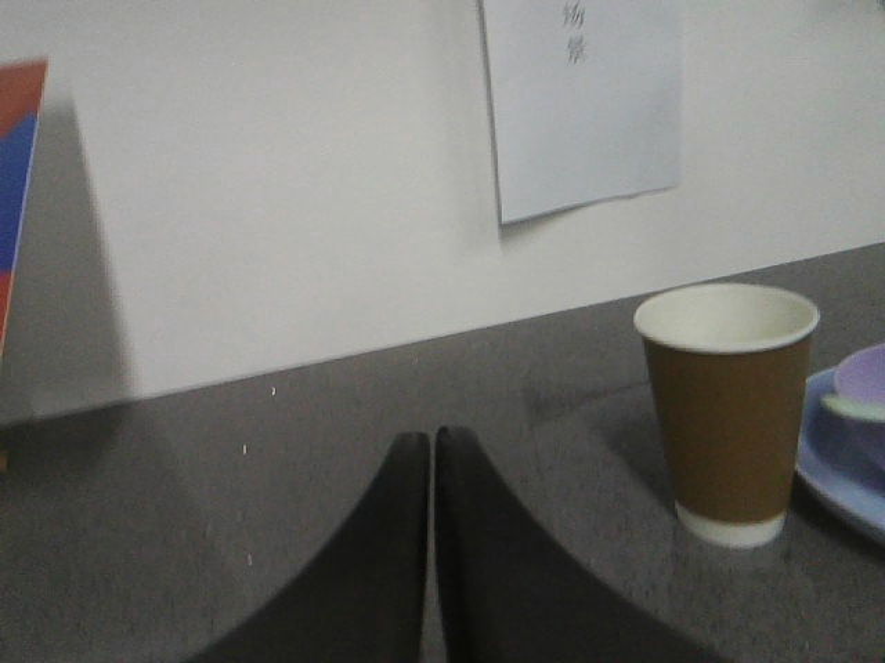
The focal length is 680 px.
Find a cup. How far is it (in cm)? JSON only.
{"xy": [701, 358], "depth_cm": 33.3}
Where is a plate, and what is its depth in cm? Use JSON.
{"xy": [846, 482], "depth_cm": 37.6}
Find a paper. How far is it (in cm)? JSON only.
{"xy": [585, 72], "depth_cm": 64.2}
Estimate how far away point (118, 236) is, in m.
0.65
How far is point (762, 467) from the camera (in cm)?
35.1
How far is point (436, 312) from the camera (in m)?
0.72
